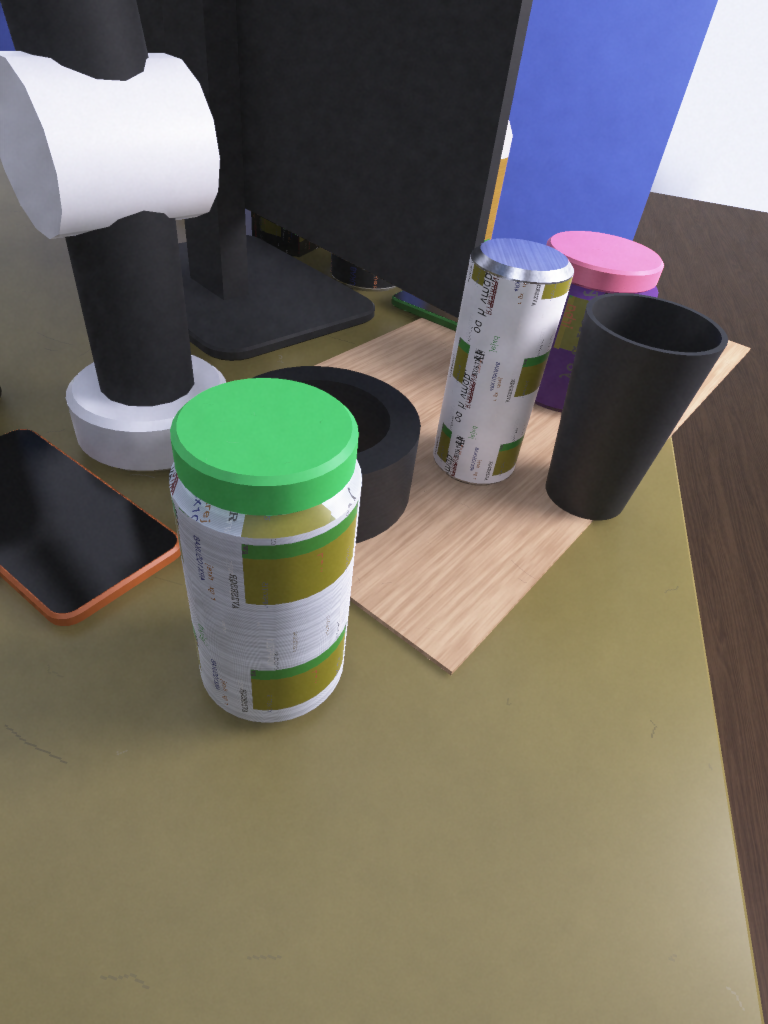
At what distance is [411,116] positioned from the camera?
13.77 inches

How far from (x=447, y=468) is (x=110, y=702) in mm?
224

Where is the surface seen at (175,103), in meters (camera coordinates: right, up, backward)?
(-0.092, 0.181, -0.274)

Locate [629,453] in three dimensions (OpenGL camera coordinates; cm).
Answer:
(13.2, 3.2, -33.4)

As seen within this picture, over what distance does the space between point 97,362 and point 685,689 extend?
0.35 metres

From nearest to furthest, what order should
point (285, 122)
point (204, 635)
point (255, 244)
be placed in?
1. point (204, 635)
2. point (285, 122)
3. point (255, 244)

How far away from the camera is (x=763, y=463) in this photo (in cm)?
186.9

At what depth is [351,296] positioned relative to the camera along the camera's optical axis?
1.849 ft

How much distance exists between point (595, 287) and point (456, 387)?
0.13 meters

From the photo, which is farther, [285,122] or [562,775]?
[285,122]

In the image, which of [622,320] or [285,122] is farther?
[285,122]

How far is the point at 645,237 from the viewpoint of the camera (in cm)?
348.9

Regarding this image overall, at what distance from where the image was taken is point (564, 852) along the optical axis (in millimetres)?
231

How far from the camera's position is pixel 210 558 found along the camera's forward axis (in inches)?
7.58

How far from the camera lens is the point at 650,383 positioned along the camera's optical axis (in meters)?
0.30

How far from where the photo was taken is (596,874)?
0.743 ft

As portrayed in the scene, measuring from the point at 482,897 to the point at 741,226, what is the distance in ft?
15.36
